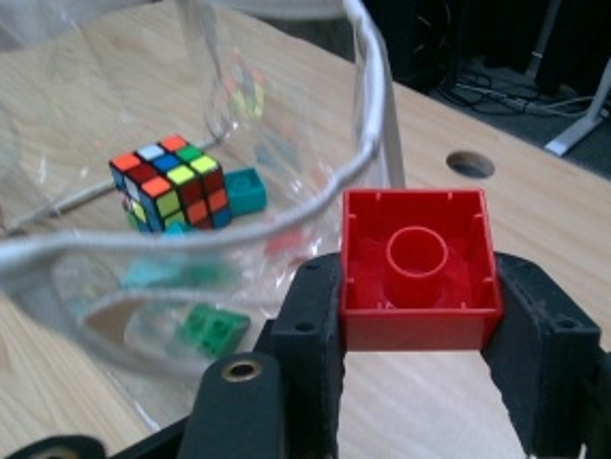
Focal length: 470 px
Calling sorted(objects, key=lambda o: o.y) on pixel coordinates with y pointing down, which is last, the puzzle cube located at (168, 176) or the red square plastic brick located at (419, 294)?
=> the red square plastic brick
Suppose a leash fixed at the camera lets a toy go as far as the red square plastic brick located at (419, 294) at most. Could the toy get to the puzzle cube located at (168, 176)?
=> no
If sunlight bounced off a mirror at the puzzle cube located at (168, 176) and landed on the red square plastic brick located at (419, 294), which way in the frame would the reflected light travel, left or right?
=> right
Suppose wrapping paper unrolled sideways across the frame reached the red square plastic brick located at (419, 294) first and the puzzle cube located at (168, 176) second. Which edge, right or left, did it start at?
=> right
